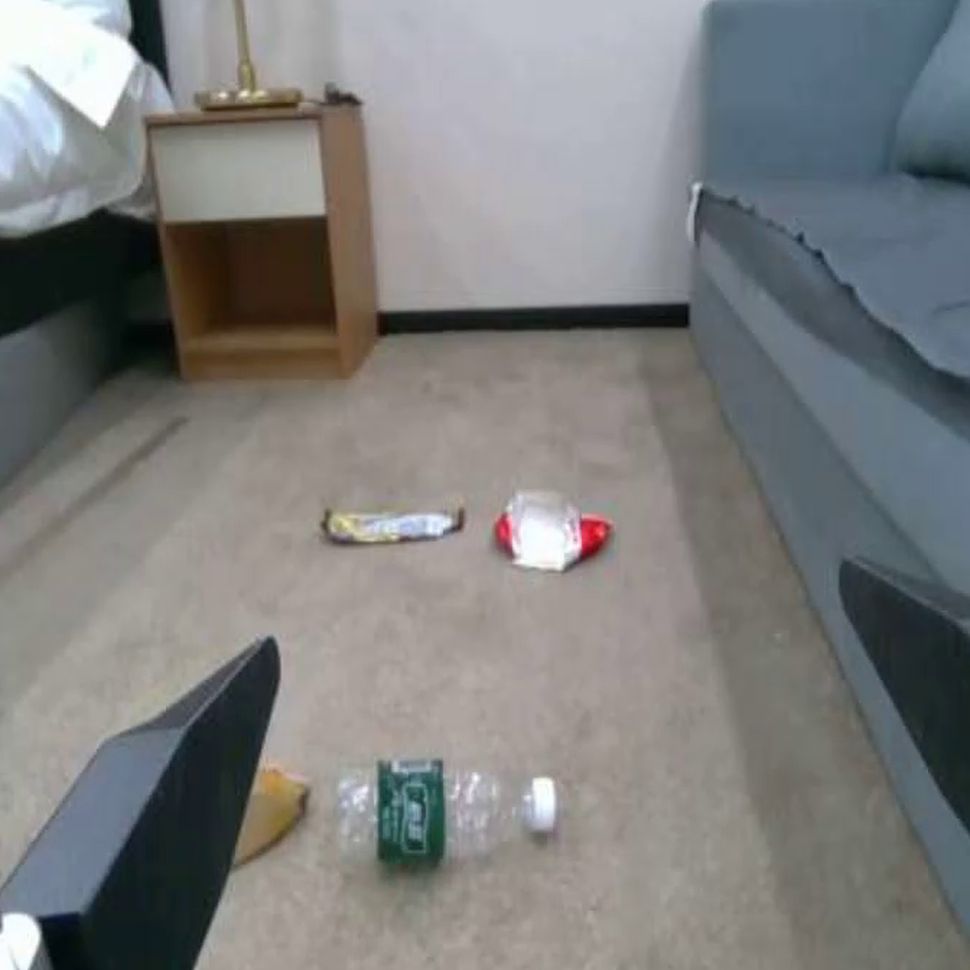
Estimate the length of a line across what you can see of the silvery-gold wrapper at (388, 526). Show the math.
Actual size ≈ 20.1 cm
Edge pixels: (321, 527), (462, 525)
Size in pixels = √((462 - 321)² + (527 - 525)²) = 141 px
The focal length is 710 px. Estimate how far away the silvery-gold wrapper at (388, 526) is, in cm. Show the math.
Distance from the camera = focal length × actual size / size in pixels = 710 × 20.1 / 141 = 101.2 cm
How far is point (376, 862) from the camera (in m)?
0.575
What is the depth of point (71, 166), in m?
1.245
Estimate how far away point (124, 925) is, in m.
0.078
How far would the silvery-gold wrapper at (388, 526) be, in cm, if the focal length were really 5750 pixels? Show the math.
Distance from the camera = focal length × actual size / size in pixels = 5750 × 20.1 / 141 = 819.7 cm
